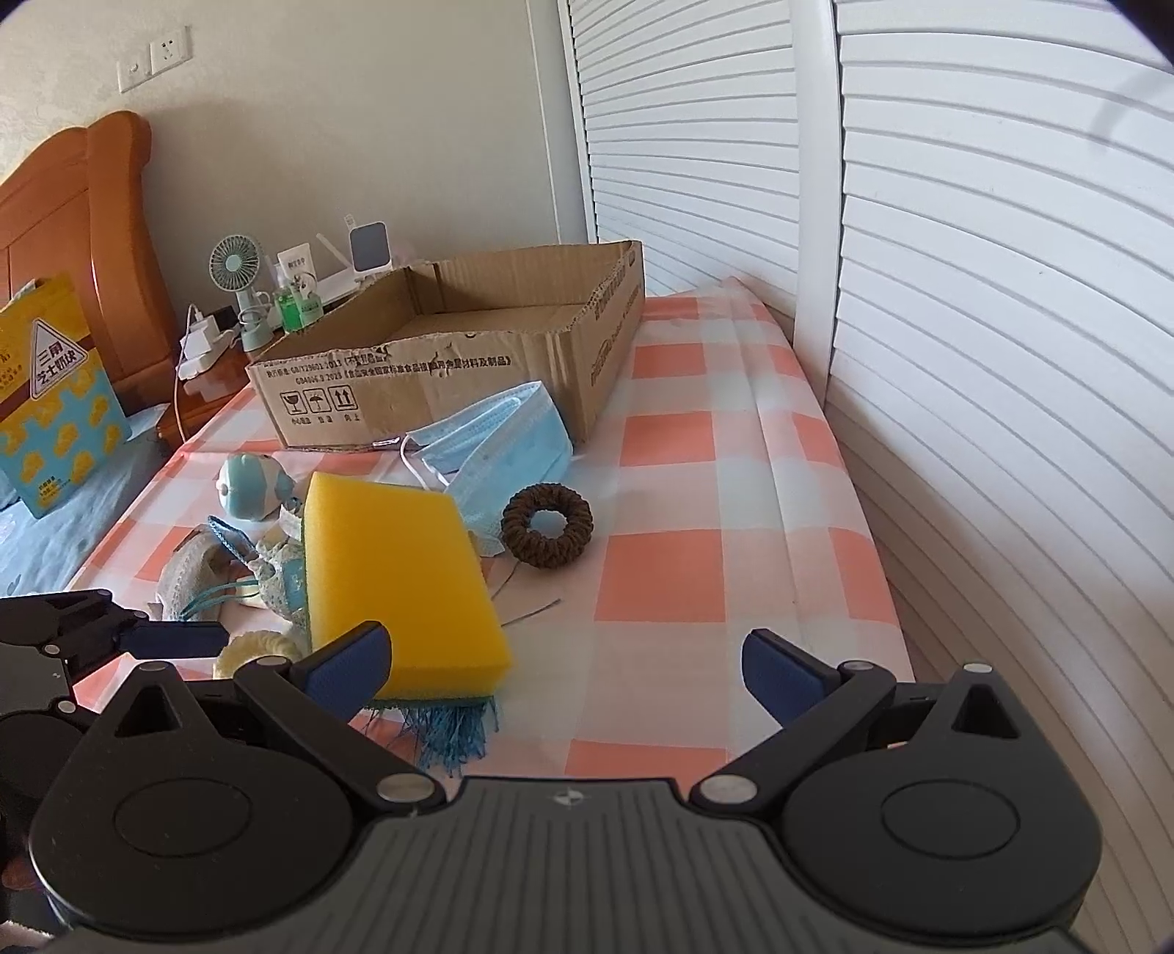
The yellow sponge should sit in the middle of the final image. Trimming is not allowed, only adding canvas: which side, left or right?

Left.

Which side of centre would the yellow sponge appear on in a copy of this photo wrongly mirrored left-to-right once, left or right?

Right.

